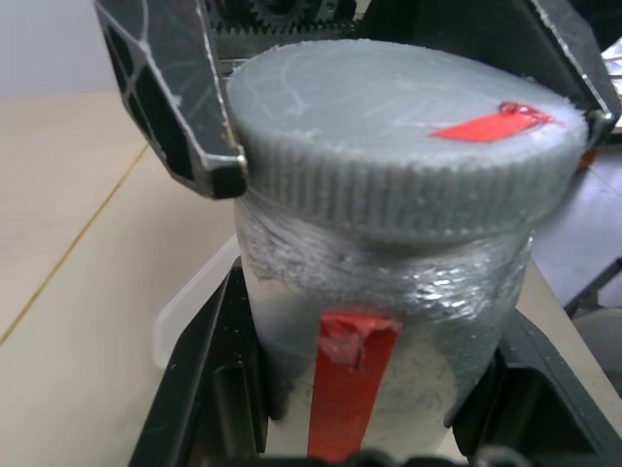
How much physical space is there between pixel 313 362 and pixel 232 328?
16 millimetres

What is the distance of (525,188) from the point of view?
0.05m

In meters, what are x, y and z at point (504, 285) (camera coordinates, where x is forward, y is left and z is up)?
(0.054, -0.027, -0.007)

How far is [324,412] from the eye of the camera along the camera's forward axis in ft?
0.20

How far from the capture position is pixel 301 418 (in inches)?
2.56

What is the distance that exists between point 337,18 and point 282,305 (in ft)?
0.24

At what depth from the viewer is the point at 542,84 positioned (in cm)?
5.8

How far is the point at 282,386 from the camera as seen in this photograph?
0.06 metres

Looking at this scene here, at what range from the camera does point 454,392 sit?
0.06 m

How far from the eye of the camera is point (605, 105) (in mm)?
53

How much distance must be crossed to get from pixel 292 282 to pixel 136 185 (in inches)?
14.16

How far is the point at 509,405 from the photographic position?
0.06m

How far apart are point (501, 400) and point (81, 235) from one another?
0.33 metres

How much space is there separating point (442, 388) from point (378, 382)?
11 millimetres

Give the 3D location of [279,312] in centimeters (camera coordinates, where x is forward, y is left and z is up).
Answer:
(5.6, 0.5, -1.1)

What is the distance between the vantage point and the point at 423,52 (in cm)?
6.1

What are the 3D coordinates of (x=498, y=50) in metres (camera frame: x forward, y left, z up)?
(0.063, -0.031, 0.031)
